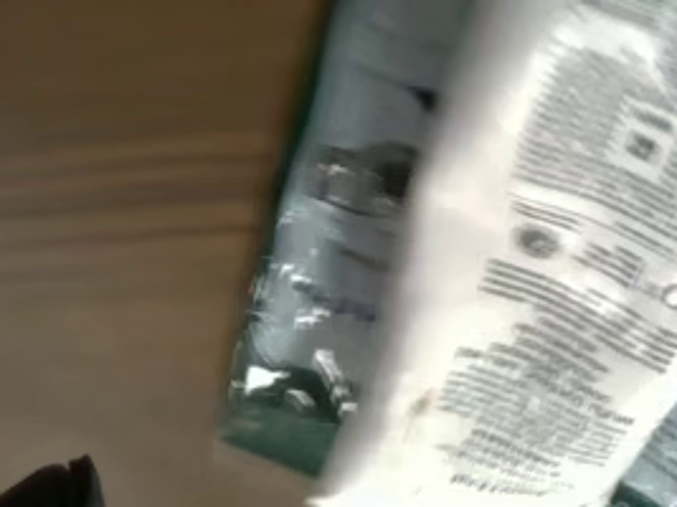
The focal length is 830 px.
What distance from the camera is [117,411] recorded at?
0.838ft

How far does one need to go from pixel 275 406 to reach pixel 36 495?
0.507ft

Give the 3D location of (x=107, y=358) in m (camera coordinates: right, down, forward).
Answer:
(-0.067, 0.031, 0.244)

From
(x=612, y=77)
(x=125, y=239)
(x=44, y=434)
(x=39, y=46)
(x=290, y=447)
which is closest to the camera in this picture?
(x=612, y=77)

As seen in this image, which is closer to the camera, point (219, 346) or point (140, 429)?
point (219, 346)

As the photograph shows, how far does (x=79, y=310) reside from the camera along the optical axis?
237 millimetres

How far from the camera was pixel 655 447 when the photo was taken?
0.613ft

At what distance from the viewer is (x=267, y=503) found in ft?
0.868

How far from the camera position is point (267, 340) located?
0.744 ft

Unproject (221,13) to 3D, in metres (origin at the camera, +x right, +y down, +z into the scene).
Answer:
(-0.026, -0.053, 0.182)

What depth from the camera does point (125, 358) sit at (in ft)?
0.797

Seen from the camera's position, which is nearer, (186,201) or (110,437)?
(186,201)

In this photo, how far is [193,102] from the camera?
0.639 feet

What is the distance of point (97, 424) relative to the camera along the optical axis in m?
0.261

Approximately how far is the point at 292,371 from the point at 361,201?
0.060 metres

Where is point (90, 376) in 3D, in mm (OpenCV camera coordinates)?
(-74, 36, 250)

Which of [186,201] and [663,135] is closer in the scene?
[663,135]

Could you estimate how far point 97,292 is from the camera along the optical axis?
232 mm

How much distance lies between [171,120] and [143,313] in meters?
0.061

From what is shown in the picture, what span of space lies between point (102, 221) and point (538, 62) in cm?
13.4

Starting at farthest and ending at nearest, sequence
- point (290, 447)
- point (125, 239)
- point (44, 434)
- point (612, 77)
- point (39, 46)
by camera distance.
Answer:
1. point (44, 434)
2. point (290, 447)
3. point (125, 239)
4. point (39, 46)
5. point (612, 77)

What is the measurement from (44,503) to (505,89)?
0.088 m

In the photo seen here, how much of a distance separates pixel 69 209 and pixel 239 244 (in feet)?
0.153
